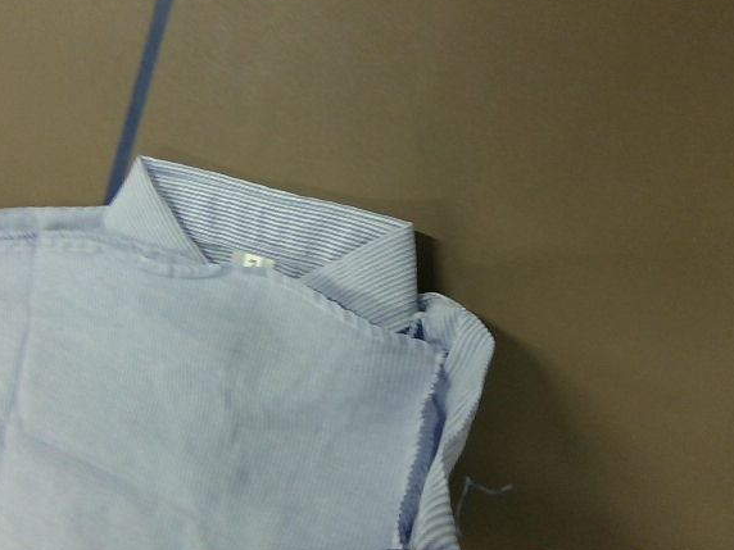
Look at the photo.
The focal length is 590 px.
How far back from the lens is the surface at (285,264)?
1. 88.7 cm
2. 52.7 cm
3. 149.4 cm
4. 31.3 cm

4.

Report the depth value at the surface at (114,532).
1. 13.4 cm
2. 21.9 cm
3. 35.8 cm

3.

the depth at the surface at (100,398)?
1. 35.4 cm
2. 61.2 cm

1.

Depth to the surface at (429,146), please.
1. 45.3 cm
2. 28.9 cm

2.

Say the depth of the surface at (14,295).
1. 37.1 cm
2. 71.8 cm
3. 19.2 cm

1.

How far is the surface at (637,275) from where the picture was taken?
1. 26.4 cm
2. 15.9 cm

1.

